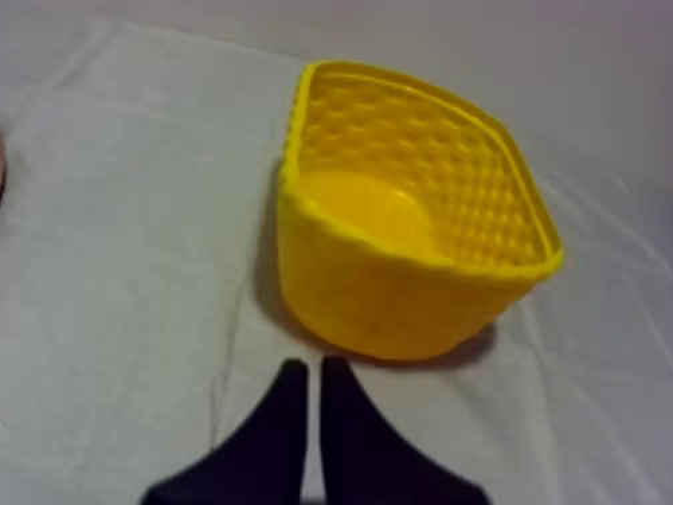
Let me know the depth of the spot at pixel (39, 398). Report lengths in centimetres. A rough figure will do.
25 cm.
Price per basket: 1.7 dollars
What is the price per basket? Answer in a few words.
1.7 dollars
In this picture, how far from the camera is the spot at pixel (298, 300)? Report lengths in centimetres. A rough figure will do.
32 cm.
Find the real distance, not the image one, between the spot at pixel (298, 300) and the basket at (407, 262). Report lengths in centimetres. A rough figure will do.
9 cm.
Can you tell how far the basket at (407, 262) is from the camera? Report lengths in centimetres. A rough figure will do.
26 cm.
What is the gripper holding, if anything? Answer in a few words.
Nothing at all
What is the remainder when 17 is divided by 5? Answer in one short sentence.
The remainder is 2.
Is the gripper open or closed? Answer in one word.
Closed
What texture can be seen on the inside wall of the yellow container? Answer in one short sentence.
The inside wall has a bumpy, woven-looking texture.
